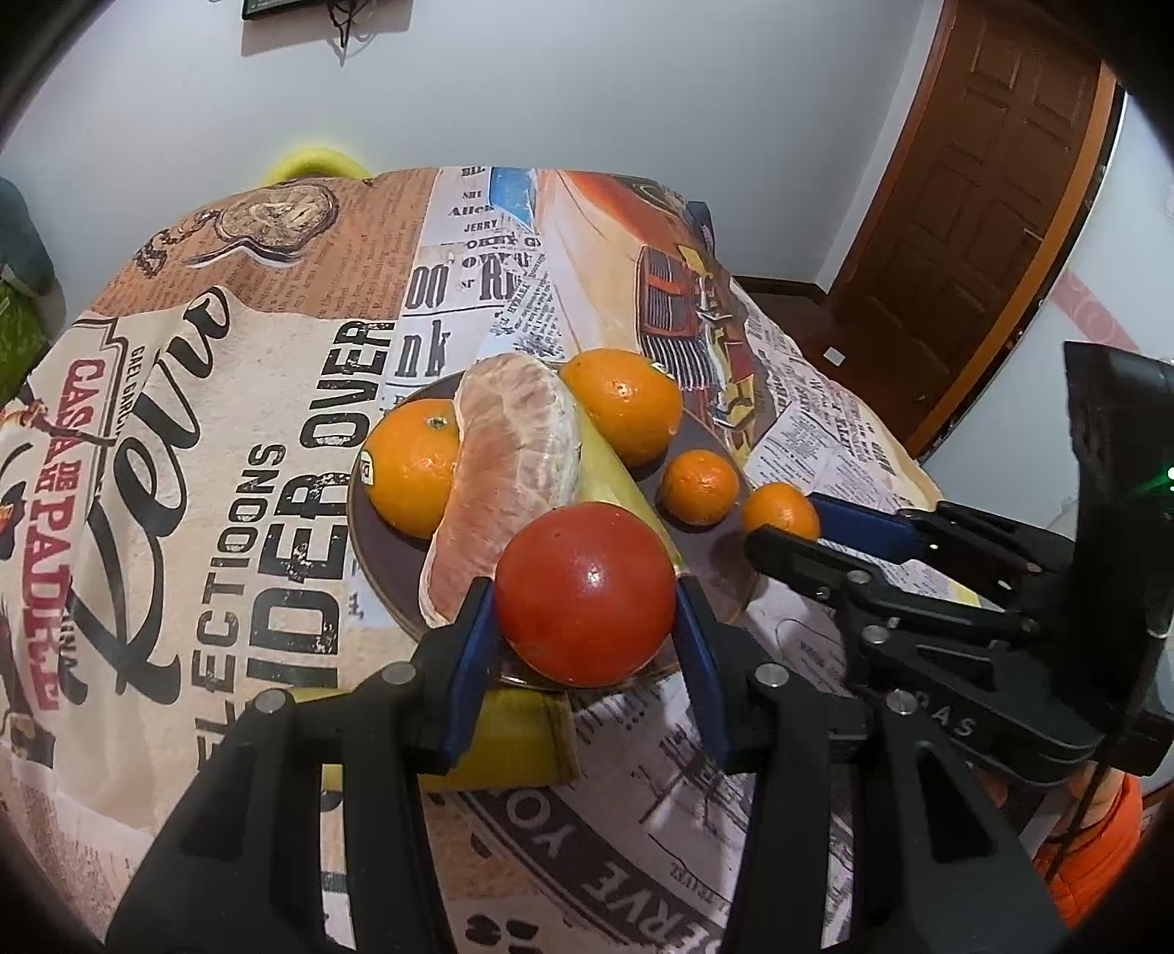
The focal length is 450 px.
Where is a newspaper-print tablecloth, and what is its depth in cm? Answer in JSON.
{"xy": [221, 441], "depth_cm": 19.1}
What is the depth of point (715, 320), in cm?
35.7
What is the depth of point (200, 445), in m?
0.184
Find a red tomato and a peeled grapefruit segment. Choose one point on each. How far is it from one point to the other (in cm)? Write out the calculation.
Red tomato: pixel (585, 595), depth ≈ 9.7 cm
Peeled grapefruit segment: pixel (507, 485), depth ≈ 14.9 cm
Gap in the image plane ≈ 3.5 cm
Depth gap = 14.9 - 9.7 = 5.2 cm
Distance = √(gap in the image plane² + depth gap²) = √(3.5² + 5.2²) = 6.3 cm
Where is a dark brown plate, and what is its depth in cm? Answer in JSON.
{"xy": [367, 544], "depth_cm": 16.3}
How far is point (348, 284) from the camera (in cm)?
29.7
